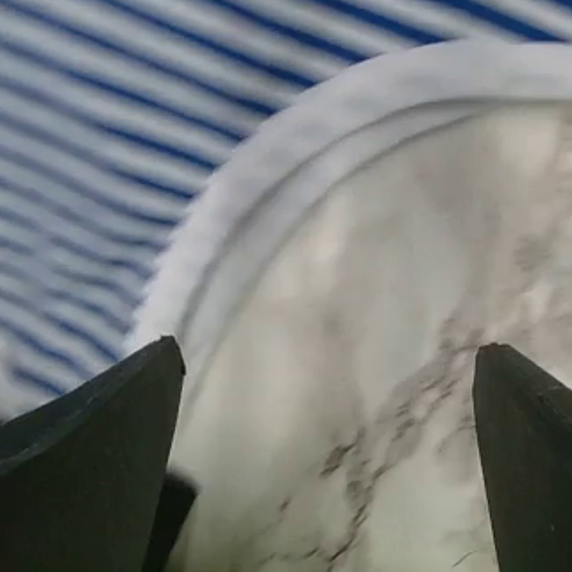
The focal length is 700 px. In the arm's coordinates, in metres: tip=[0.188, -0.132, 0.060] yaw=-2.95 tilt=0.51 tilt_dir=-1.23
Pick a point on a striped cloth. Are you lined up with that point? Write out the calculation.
Striped cloth: pixel (43, 29)
Spot straight below the gripper: (352, 277)
Error right in the image ≈ -0.077 m
Error up in the image ≈ 0.066 m
Image right, in the arm's axes = (cos(yaw), sin(yaw)) = (cos(-2.95), sin(-2.95)) = (-0.982, -0.190)
Image up, in the arm's axes = (-sin(yaw), cos(yaw)) = (0.190, -0.982)
Move = error right × image right + error up × image up = -0.077 × (-0.982, -0.190) + 0.066 × (0.190, -0.982) = (0.088, -0.050) m
Target = tip + move = (0.188, -0.132) + (0.088, -0.050) = (0.276, -0.182) m
Length of the move = √(0.088² + (-0.050)²) = 0.101 m
Lined up (within 0.02 m)? 0.101 ≥ 0.02, so no
